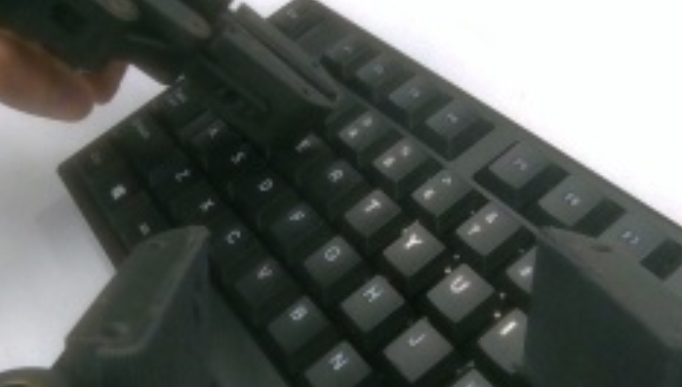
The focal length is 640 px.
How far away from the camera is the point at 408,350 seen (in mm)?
161

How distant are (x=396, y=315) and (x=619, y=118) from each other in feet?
0.36

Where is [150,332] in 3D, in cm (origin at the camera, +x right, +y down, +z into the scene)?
(-2.1, 1.6, 6.9)

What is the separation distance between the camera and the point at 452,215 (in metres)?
0.19

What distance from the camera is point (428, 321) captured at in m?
0.17

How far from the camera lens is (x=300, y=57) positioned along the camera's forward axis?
0.20 m

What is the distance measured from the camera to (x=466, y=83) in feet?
0.82

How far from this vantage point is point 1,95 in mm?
179

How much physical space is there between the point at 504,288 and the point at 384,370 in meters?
0.04

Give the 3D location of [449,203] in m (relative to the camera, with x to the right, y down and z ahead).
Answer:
(0.031, 0.003, 0.186)

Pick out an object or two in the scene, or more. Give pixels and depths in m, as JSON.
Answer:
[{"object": "keyboard", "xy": [381, 215], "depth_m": 0.190}]

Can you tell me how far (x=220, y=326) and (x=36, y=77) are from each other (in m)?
0.09

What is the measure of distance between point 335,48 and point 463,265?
0.11m

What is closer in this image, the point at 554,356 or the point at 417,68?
the point at 554,356

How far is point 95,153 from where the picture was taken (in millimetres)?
244

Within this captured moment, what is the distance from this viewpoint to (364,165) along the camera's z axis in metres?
0.21

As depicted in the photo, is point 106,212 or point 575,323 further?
point 106,212
